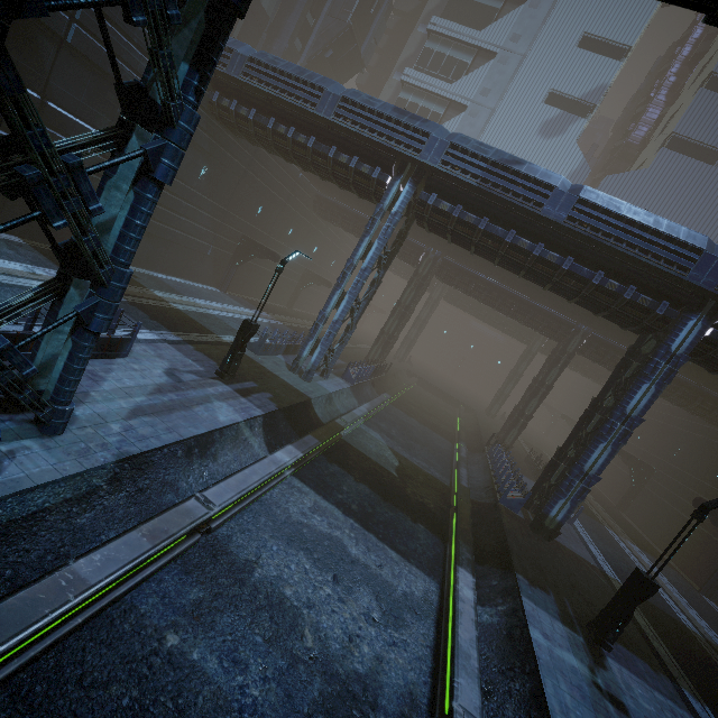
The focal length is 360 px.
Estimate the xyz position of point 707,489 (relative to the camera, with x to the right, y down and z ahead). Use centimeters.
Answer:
(2515, 944, 2592)

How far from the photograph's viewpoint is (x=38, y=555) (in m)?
5.89

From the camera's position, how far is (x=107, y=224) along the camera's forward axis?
6.71m

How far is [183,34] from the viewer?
20.1 ft

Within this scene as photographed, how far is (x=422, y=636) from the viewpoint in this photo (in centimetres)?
886

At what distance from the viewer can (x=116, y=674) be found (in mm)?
5238

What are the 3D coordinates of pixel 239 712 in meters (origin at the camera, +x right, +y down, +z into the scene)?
(-1.86, 5.51, 5.59)

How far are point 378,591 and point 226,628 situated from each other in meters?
4.28

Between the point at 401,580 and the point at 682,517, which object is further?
the point at 682,517

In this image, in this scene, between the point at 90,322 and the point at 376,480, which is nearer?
the point at 90,322

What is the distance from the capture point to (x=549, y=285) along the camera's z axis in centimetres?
1673

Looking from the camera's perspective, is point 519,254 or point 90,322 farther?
point 519,254

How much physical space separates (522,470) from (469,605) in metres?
19.5

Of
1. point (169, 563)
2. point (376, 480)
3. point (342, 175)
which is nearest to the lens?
point (169, 563)

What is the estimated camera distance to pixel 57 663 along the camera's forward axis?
198 inches

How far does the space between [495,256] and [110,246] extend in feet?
51.9

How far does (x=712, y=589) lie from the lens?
834 inches

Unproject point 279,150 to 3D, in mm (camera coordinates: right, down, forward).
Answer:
(-4492, -11820, 20391)

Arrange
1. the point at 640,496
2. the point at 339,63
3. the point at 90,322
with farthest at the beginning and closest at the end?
the point at 339,63 → the point at 640,496 → the point at 90,322

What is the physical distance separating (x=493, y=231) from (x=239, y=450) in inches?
554

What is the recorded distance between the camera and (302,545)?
9562 mm

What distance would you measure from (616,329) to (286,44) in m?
42.1

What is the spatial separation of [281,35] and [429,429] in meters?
43.0
